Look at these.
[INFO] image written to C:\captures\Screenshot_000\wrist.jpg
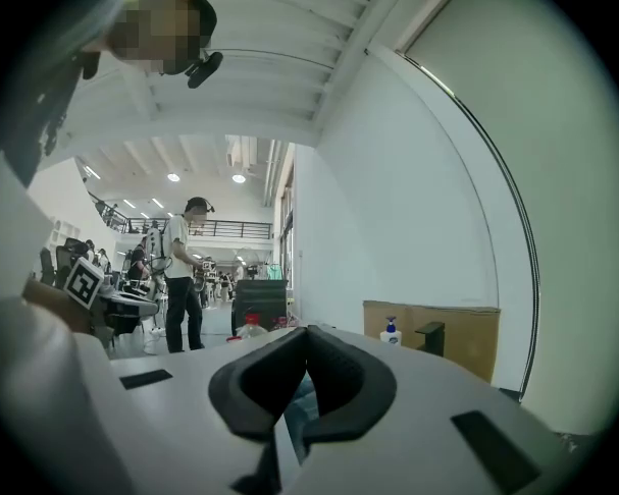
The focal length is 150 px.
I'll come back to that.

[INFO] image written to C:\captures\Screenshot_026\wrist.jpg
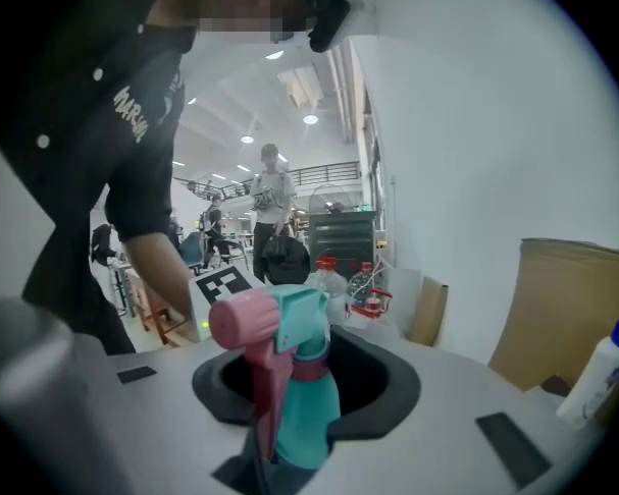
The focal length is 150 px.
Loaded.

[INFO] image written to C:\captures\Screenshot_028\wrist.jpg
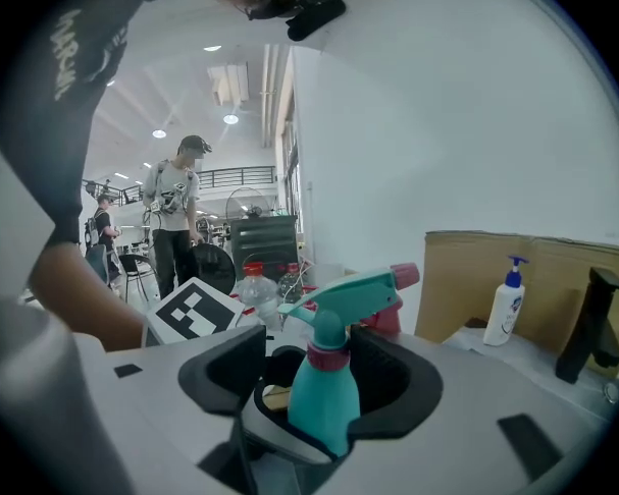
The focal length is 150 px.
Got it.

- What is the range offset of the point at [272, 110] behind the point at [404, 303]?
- Around 315 cm deeper.
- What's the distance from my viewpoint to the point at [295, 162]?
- I'd say 343 cm.
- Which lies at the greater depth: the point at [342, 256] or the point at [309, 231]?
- Probably the point at [309, 231].
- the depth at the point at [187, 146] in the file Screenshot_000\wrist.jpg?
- 346 cm or so.
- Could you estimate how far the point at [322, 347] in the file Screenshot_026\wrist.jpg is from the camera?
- The camera is 8 cm from the point at [322, 347] in the file Screenshot_026\wrist.jpg.
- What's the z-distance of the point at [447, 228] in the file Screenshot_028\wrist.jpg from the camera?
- The point at [447, 228] in the file Screenshot_028\wrist.jpg sits about 36 cm away.
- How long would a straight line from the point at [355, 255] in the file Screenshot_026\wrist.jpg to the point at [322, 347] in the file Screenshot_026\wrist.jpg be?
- It comes to 104 cm.
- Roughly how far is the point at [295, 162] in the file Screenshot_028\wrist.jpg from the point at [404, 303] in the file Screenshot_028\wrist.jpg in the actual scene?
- I'd say 375 cm.
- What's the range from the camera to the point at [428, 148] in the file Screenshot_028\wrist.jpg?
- Somewhere near 36 cm.
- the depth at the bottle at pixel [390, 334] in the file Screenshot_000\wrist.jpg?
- 46 cm or so.
